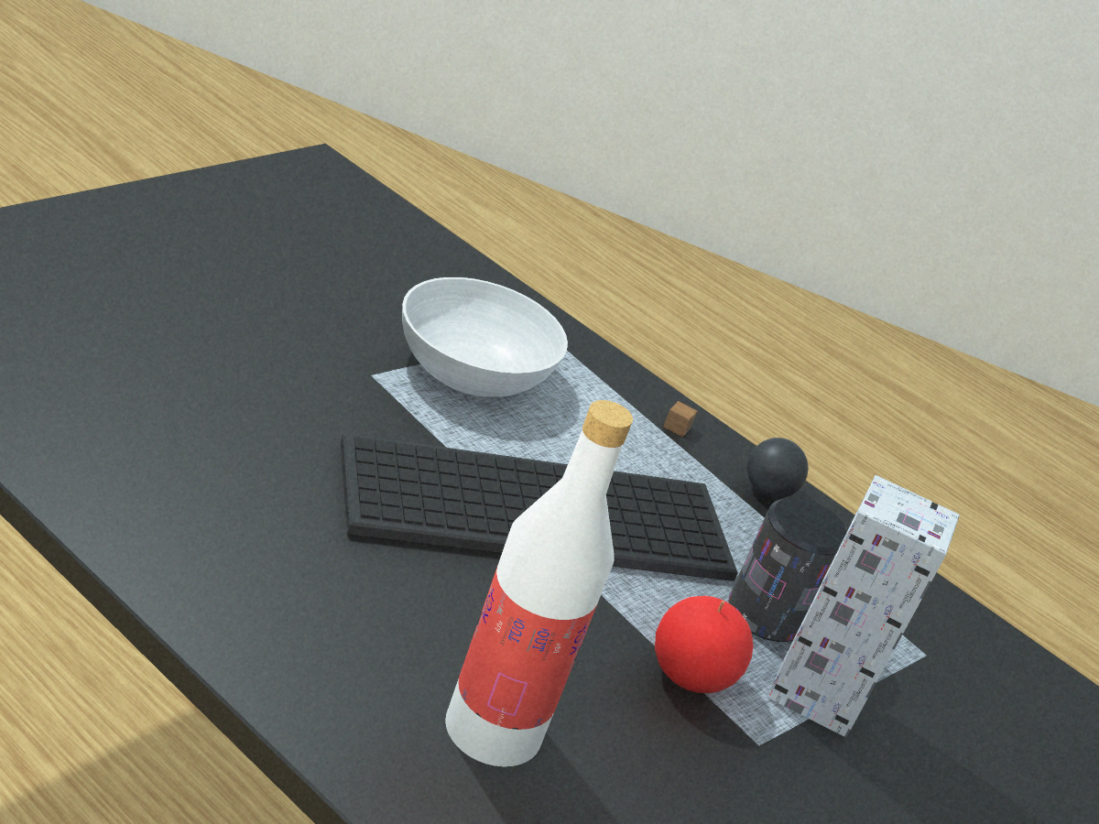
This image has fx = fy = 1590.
The bottle near column 540, row 603 appears at a camera distance of 1.10 meters.
The photo places the point at column 381, row 530 at a depth of 1.36 meters.
The cube near column 680, row 418 has a depth from the camera of 1.62 meters.
The depth of the point at column 814, row 712 is 1.32 meters.
The depth of the keyboard near column 505, row 486 is 1.45 meters.
